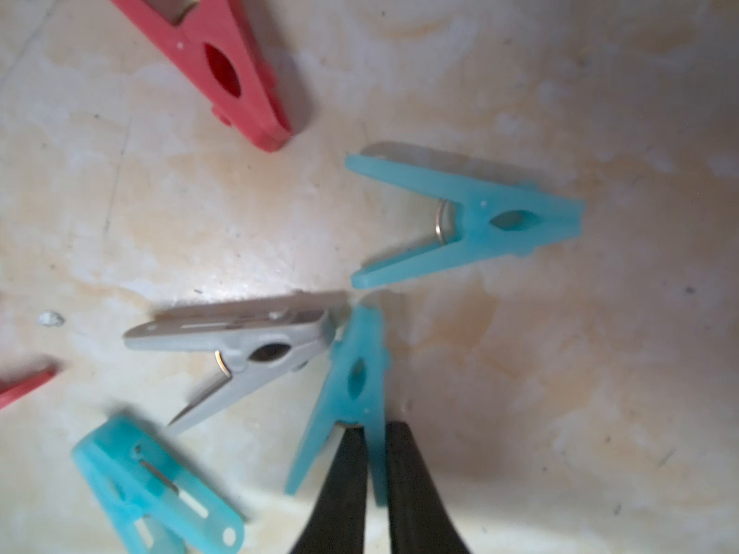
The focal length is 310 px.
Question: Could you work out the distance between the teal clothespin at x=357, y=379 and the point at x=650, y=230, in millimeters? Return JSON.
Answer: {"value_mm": 87}

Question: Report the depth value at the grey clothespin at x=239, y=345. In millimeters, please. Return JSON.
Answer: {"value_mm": 83}

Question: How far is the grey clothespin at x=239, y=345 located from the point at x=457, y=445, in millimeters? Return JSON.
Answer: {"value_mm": 71}

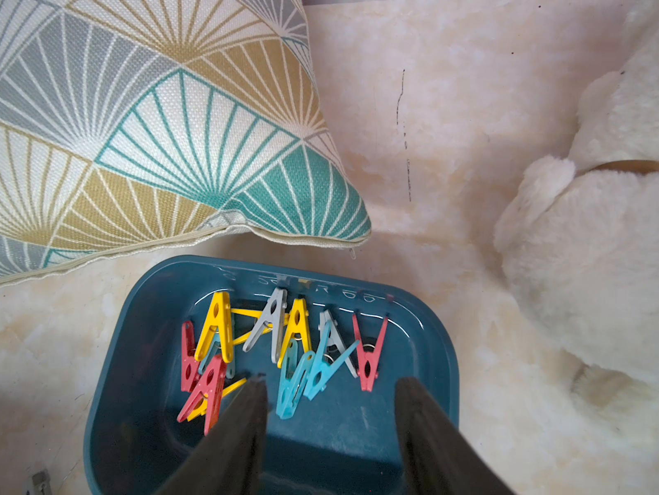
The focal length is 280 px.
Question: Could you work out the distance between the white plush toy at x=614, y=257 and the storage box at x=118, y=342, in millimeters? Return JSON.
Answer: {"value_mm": 322}

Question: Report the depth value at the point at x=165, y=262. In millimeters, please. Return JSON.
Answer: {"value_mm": 220}

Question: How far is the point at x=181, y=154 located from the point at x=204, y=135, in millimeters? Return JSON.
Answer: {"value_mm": 18}

